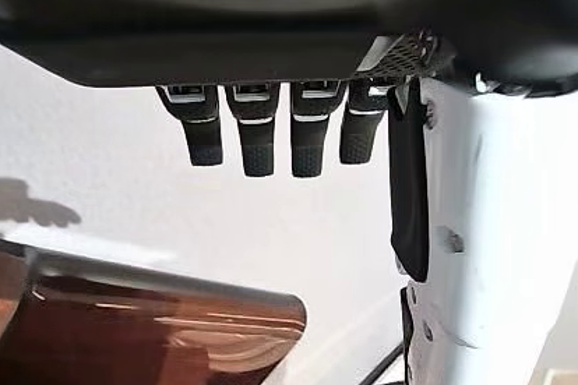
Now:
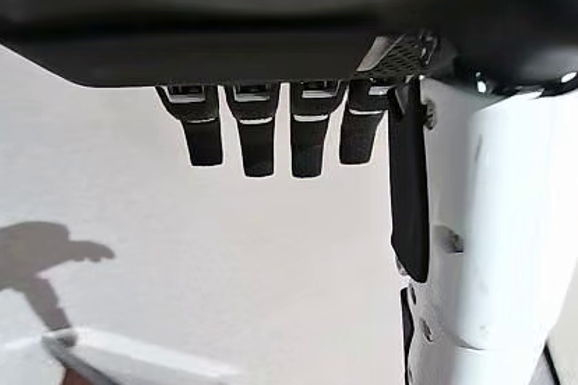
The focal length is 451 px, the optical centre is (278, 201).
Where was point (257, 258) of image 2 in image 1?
[181, 146]
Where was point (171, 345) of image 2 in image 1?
[95, 233]
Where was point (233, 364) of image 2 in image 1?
[164, 249]
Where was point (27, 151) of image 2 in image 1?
out of view
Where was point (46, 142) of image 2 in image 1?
out of view
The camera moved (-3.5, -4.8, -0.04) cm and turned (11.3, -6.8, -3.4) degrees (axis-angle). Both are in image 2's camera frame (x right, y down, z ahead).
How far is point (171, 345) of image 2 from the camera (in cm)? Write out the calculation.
Same point in image 1: (95, 233)
Lens distortion: small
With the camera's turn undone = (95, 233) rotated by (-11.3, 6.8, 3.4) degrees = (146, 312)
Shift in y = 312 - 345 = -33 px
Pixels from centre = 312 - 201 = 111 px
Depth = (focal length · move down - pixels from centre · move ahead) / shift = (451 · (-4.8) - 111 · (-0.04)) / (-33) = (-2164.8 - (-4.44)) / (-33) = -2160.36 / (-33) = 65.5 cm
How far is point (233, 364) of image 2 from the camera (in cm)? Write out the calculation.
Same point in image 1: (164, 249)
Lens distortion: small
With the camera's turn undone = (164, 249) rotated by (-11.3, 6.8, 3.4) degrees = (211, 334)
Shift in y = 334 - 364 = -30 px
Pixels from centre = 334 - 201 = 133 px
Depth = (focal length · move down - pixels from centre · move ahead) / shift = (451 · (-4.8) - 133 · (-0.04)) / (-30) = (-2164.8 - (-5.32)) / (-30) = -2159.48 / (-30) = 72.0 cm
